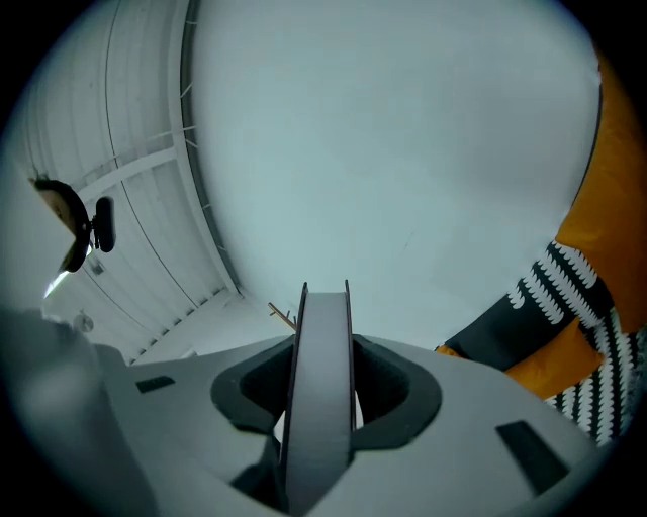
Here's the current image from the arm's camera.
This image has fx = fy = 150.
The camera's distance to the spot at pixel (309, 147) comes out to 0.48 m.
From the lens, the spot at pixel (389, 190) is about 0.41 m away.
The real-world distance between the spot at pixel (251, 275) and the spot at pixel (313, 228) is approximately 1.25 m.
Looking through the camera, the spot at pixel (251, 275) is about 1.61 m away.
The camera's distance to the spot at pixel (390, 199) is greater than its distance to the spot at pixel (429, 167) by 0.11 m.
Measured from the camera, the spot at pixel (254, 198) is 0.84 m away.
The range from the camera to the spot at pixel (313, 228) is 0.68 m.
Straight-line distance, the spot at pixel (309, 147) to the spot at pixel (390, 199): 0.34 m.
